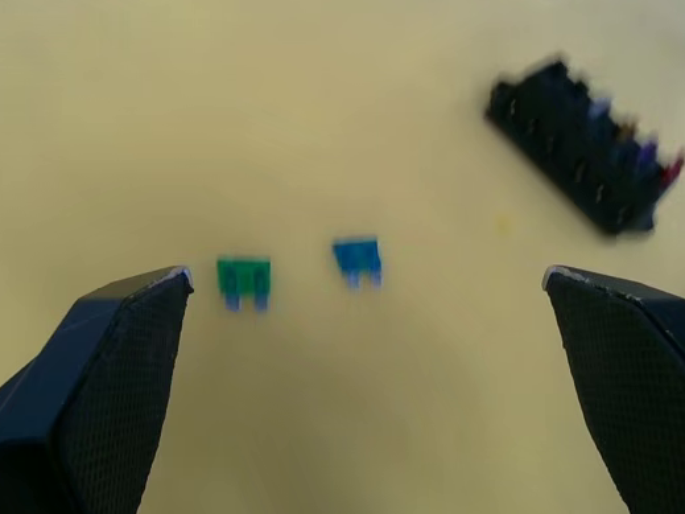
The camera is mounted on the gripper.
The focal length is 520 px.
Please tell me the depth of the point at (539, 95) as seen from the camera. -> 0.259 m.
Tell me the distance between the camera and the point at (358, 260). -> 0.197 m.
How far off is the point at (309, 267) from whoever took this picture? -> 0.189 m.
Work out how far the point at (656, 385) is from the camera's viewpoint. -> 0.071 m.
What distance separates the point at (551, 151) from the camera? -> 0.262 m.
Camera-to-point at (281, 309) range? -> 0.174 m.
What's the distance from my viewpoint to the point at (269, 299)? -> 0.175 m.
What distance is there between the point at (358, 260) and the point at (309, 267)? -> 0.020 m.
